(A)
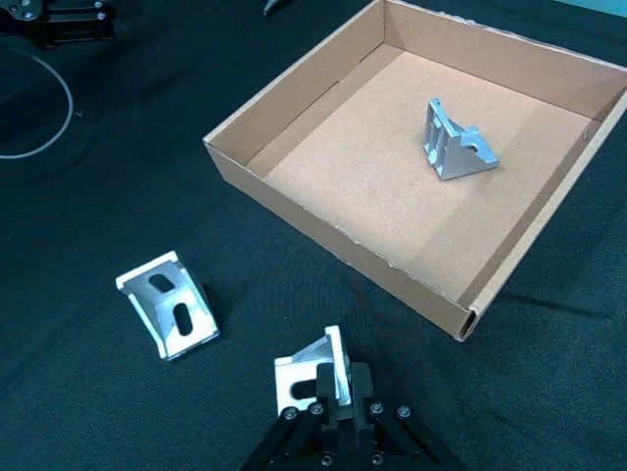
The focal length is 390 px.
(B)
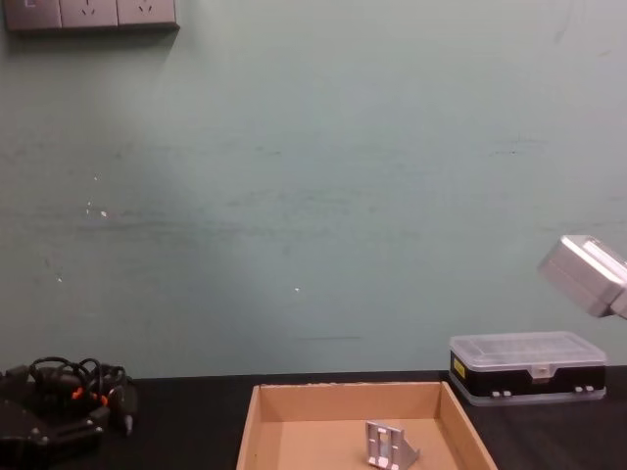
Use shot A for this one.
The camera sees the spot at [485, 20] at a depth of 34.8 cm.
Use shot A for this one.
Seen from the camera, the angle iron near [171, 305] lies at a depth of 23.1 cm.
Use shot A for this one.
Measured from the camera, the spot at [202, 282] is 24.7 cm away.
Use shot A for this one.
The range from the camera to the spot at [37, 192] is 31.1 cm.
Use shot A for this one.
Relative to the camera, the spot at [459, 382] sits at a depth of 19.5 cm.
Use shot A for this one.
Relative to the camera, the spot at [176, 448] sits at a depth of 19.8 cm.
